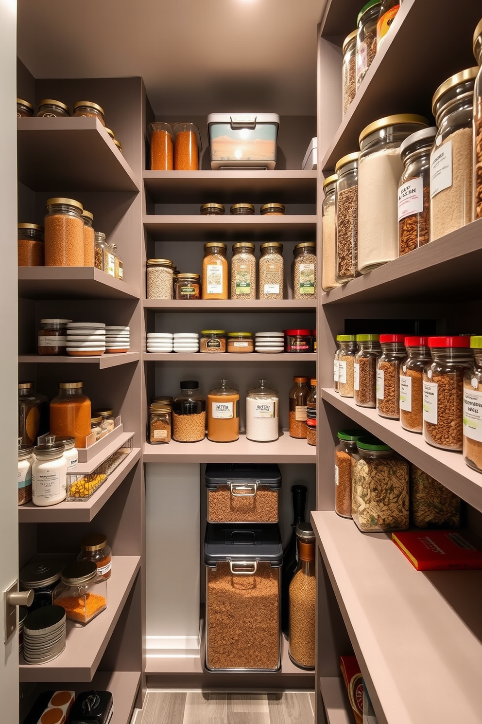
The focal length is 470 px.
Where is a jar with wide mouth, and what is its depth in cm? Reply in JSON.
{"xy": [382, 188], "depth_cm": 78.3}
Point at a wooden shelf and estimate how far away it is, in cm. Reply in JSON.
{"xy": [90, 633], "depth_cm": 111.1}
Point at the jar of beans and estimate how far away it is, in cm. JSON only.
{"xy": [446, 391], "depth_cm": 65.1}
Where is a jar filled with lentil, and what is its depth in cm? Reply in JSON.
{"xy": [346, 219], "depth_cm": 94.2}
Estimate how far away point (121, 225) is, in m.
1.43
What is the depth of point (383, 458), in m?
1.02
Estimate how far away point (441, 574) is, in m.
0.88
